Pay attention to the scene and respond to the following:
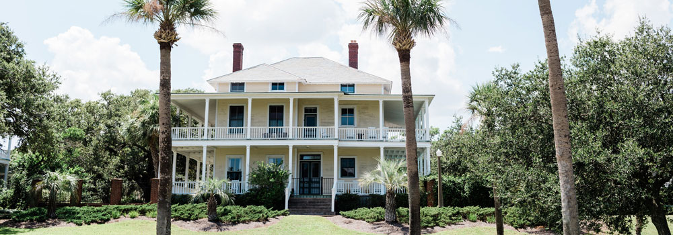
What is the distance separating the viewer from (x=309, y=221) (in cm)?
1775

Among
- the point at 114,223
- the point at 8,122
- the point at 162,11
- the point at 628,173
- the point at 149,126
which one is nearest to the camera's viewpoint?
the point at 628,173

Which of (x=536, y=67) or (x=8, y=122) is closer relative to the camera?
(x=536, y=67)

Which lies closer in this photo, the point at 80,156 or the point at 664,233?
the point at 664,233

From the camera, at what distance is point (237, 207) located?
19.1m

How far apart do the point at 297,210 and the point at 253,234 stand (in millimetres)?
5384

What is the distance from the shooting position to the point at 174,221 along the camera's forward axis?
688 inches

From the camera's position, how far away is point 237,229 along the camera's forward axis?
1669 centimetres

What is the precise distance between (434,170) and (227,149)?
15.2 meters

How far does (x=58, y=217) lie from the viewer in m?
17.9

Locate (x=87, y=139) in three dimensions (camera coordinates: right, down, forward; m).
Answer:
(-16.90, 1.49, 33.50)

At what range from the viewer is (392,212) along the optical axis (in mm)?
17562

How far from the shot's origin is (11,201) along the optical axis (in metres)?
23.1

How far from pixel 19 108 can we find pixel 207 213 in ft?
32.0

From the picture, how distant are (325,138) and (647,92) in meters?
14.1

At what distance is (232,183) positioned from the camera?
23.1 metres

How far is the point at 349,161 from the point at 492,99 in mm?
12641

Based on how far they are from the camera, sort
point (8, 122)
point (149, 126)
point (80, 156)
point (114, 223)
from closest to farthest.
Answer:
point (114, 223) < point (8, 122) < point (149, 126) < point (80, 156)

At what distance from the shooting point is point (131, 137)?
26.4 metres

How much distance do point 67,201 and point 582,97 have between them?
799 inches

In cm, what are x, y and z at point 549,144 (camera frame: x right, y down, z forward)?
(558, 71, 1291)

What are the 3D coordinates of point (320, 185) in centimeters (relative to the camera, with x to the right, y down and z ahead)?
(-80, 345, 2492)
